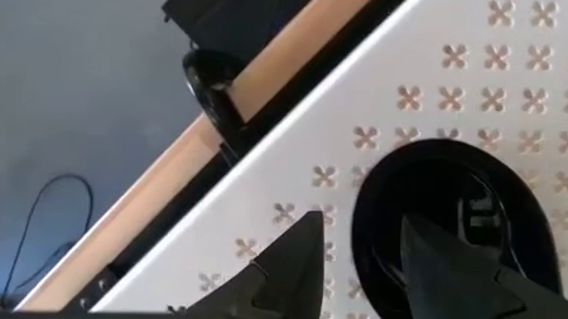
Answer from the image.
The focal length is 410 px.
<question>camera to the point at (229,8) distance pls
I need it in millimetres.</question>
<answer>265 mm</answer>
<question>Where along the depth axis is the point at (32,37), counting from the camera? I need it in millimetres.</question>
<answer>819 mm</answer>
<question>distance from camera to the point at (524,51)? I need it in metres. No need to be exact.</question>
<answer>0.10 m</answer>
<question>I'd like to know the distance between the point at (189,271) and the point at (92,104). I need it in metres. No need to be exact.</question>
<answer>0.77 m</answer>
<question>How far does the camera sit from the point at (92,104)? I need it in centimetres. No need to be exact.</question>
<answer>81 cm</answer>
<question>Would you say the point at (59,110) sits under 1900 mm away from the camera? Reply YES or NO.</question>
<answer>YES</answer>
